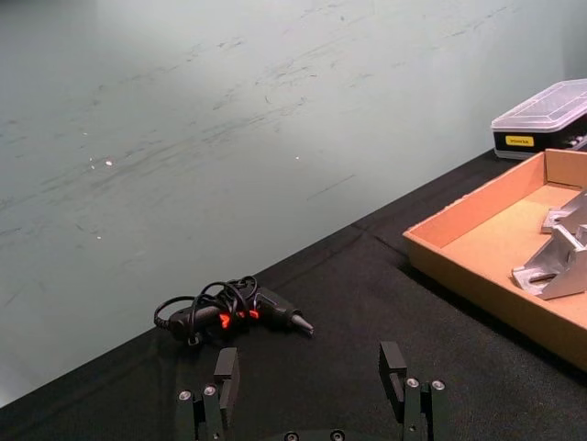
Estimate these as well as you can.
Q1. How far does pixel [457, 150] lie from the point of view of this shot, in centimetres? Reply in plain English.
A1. Pixel [457, 150] sits 85.2cm from the camera.

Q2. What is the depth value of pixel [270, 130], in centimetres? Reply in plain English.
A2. The distance between the lens and pixel [270, 130] is 69.7cm.

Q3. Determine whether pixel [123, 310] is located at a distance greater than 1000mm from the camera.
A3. no

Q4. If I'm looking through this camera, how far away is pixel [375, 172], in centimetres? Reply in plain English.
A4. Seen from the camera, pixel [375, 172] lies at a depth of 79.8cm.

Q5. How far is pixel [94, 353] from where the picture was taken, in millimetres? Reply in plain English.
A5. Pixel [94, 353] is at a depth of 724mm.

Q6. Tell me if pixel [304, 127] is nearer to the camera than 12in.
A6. no

